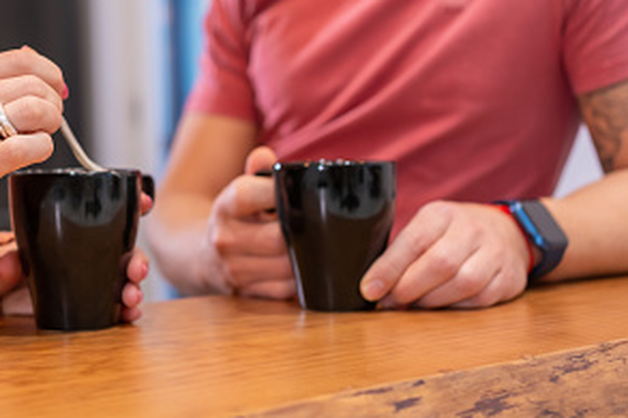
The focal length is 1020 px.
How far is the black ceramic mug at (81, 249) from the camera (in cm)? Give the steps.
Edge pixels: (78, 169), (78, 330)
True size: about 12.2 cm
Size in pixels = 330 - 169 = 161 px
Distance from the camera = focal length * true size / size in pixels = 1020 * 12.2 / 161 = 77.3 cm
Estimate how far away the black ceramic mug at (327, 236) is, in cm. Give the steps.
Edge pixels: (334, 160), (334, 311)
True size: about 12.3 cm
Size in pixels = 311 - 160 = 151 px
Distance from the camera = focal length * true size / size in pixels = 1020 * 12.3 / 151 = 83.1 cm
